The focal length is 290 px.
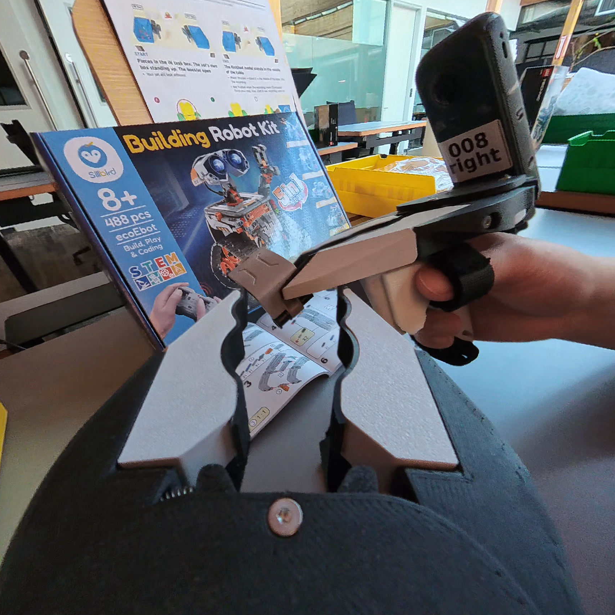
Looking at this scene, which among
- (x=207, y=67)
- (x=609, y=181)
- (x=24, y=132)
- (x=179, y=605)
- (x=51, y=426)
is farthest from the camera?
(x=24, y=132)

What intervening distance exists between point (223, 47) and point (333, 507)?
0.581 meters

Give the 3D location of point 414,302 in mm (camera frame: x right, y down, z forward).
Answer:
(56, -2, 155)

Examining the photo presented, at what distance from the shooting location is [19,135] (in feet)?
5.663

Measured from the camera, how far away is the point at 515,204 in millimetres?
142

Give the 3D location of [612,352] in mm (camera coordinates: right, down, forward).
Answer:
(298, 45, 298)

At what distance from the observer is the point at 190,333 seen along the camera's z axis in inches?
3.90

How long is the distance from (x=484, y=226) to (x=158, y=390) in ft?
0.495

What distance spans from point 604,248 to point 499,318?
0.456m

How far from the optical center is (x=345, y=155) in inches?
112.32

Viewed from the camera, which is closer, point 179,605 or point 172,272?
point 179,605

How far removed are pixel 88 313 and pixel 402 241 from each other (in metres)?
0.439

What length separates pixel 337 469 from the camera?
0.200 m

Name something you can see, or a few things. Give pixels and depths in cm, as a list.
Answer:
- box (173, 213): 29.4 cm
- booklet (285, 366): 27.0 cm

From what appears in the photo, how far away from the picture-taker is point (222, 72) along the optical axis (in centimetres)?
43.5

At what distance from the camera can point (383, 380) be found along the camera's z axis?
0.270ft

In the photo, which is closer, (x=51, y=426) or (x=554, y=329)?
(x=554, y=329)

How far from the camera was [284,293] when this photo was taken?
0.132 metres
